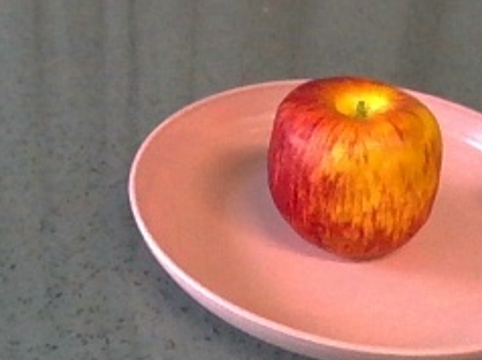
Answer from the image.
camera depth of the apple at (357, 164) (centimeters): 30
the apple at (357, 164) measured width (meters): 0.07
